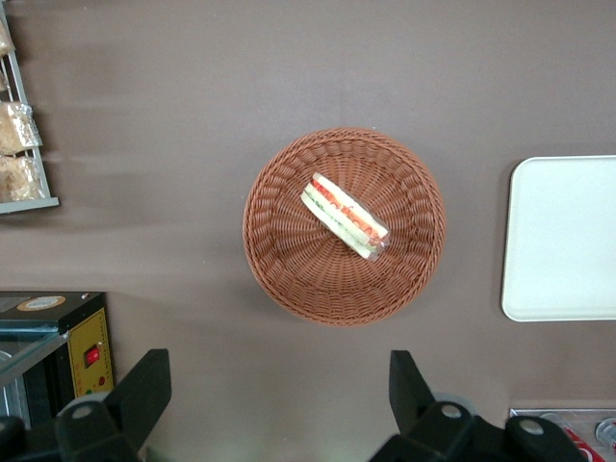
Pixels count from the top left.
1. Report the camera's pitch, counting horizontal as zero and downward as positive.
80°
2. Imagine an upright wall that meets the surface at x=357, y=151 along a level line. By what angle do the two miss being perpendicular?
60°
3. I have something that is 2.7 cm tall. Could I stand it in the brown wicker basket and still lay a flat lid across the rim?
Yep
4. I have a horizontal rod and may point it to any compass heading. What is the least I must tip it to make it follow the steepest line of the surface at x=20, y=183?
19°
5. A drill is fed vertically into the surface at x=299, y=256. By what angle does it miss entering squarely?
1°
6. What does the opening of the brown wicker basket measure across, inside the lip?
27.5 cm
